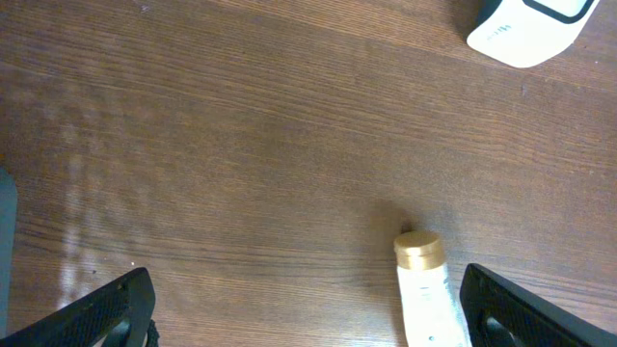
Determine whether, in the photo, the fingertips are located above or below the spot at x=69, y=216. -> below
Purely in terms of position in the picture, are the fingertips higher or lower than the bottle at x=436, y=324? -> higher
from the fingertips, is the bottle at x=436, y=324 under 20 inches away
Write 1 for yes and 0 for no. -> 1
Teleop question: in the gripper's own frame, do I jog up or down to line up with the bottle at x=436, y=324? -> down
